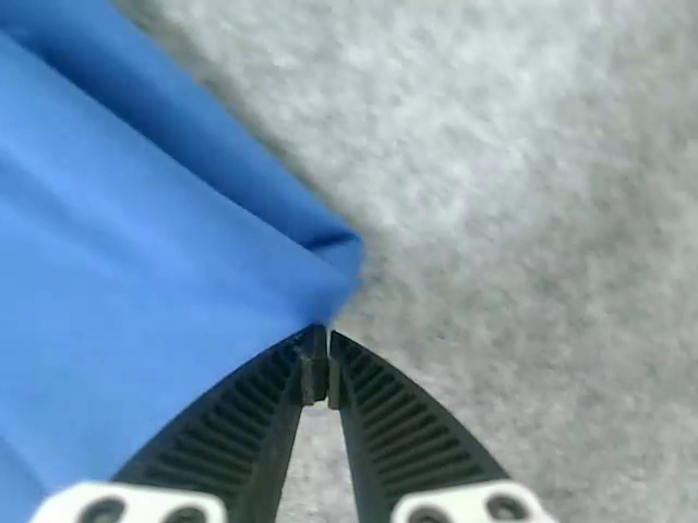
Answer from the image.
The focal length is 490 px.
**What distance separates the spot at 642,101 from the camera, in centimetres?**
12.4

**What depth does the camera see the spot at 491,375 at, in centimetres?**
14.7

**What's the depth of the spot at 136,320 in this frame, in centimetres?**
12.8

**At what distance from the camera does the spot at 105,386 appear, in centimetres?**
13.5

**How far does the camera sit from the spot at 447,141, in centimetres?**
12.4

